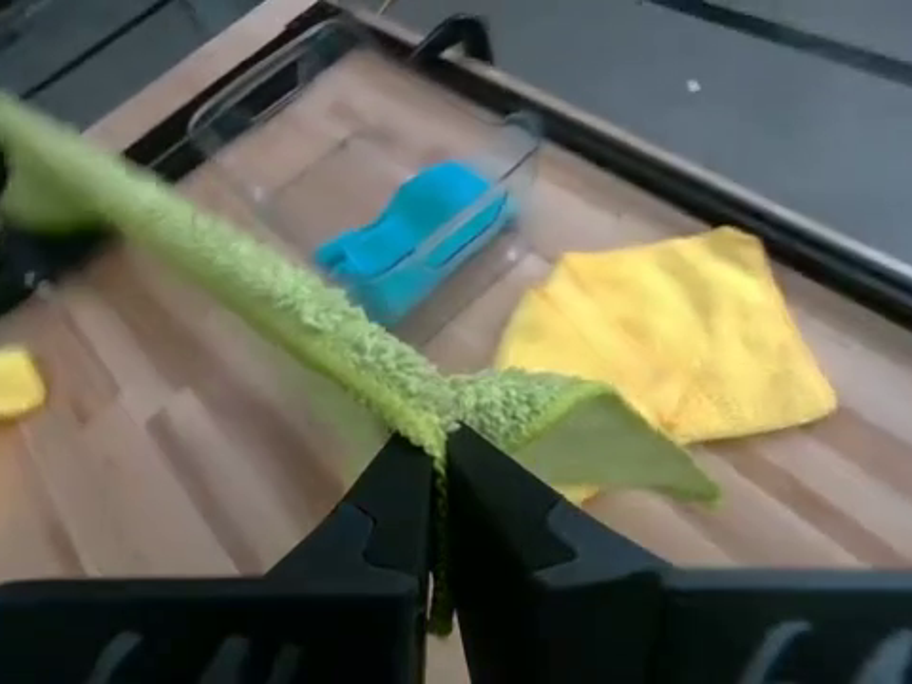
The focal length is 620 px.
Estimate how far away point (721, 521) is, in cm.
35.0
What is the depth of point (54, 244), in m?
0.597
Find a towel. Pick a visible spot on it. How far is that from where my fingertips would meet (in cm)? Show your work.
Where the fingertips would meet: pixel (442, 450), depth ≈ 10.9 cm
Towel: pixel (658, 320), depth ≈ 39.8 cm
Forward = object depth - fingertip depth = 39.8 - 10.9 = 28.9 cm
Right of the fingertips ≈ 16.8 cm
Down from the fingertips ≈ -3.5 cm
Straight-line distance = sqrt(forward^2 + right^2 + down^2) = sqrt(28.9^2 + 16.8^2 + (-3.5)^2) = 33.6 cm
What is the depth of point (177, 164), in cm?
64.4
